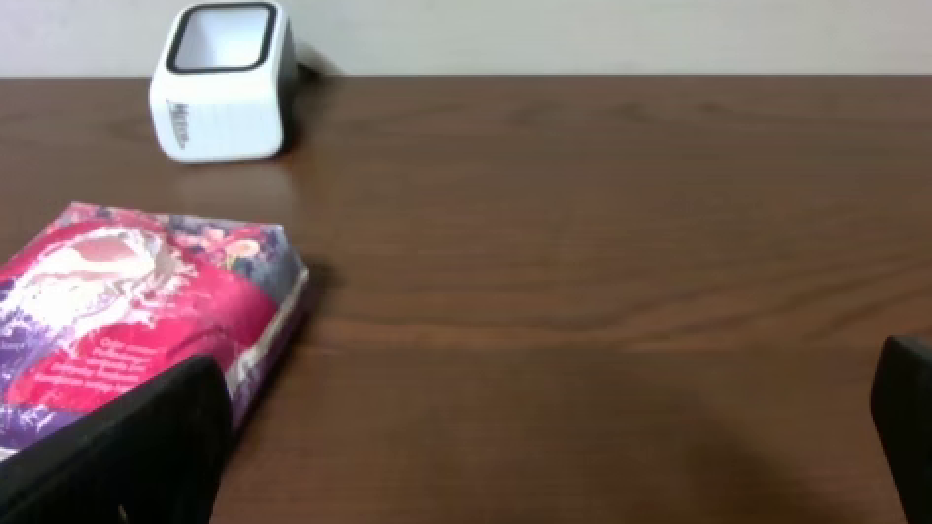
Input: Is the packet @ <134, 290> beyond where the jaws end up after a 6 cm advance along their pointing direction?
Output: yep
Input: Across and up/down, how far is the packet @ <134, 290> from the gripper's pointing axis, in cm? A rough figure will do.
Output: left by 17 cm, down by 8 cm
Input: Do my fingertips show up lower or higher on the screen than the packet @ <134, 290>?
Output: lower
